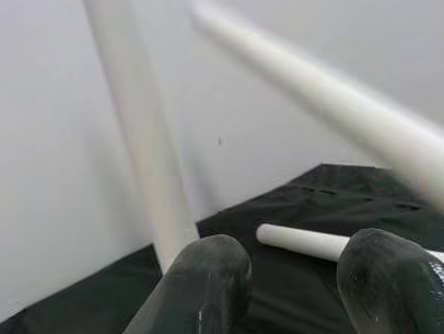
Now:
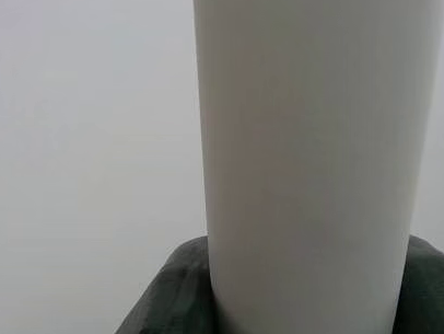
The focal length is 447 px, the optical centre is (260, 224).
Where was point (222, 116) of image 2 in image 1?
moved
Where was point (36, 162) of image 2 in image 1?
out of view
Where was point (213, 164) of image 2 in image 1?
moved
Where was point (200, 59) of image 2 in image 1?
moved
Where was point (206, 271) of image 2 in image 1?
on the gripper
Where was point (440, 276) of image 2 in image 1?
on the gripper
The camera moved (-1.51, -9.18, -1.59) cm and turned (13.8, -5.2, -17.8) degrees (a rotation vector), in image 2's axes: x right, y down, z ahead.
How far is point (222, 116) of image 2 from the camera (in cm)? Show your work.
In image 1: it moved, so can't triangulate
Estimated depth ≈ 6.0 cm
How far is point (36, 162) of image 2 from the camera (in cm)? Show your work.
In image 1: out of view, so can't triangulate
Estimated depth ≈ 44.2 cm
